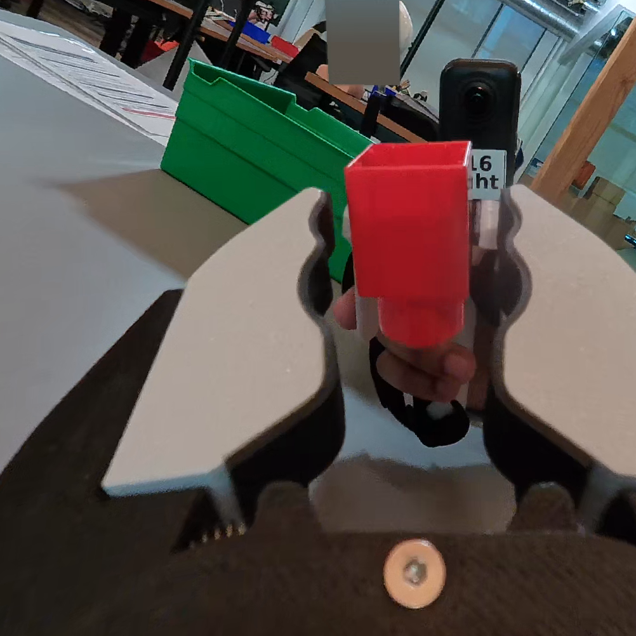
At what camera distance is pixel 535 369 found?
73 mm

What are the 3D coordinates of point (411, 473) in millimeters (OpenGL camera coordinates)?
(53, -76, -280)

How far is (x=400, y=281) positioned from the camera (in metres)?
0.140

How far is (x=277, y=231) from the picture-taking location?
0.356 ft

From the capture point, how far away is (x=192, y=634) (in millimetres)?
55

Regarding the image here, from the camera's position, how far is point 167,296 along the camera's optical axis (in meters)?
0.099

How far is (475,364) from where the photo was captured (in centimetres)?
23.0

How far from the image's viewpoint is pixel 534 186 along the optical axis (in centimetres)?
269.4

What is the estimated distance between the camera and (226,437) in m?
0.075

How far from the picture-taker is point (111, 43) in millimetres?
2977

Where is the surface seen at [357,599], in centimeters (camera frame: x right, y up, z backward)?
(0.5, -2.5, -5.4)
